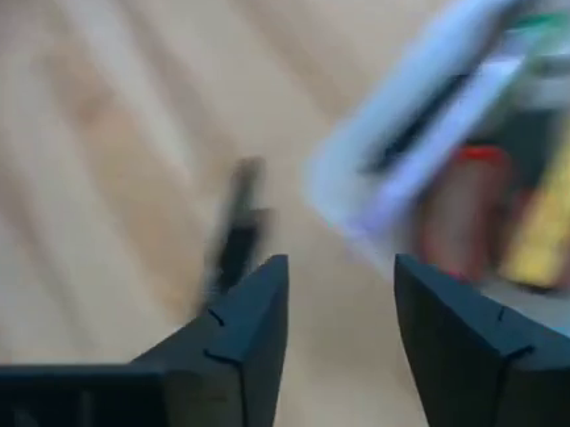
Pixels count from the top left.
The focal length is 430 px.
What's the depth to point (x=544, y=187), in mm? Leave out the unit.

190

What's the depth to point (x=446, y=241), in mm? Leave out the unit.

198

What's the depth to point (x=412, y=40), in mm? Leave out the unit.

223

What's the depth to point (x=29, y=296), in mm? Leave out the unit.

263

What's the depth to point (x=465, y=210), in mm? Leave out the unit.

197

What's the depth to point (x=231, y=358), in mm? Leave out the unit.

59

